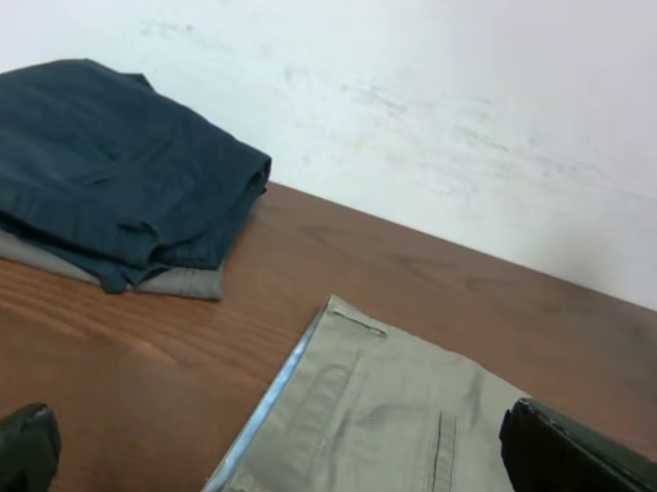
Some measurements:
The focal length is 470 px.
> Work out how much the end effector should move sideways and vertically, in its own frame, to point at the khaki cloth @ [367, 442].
right: 5.5 centimeters, down: 16.1 centimeters
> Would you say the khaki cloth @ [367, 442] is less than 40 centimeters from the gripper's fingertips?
yes
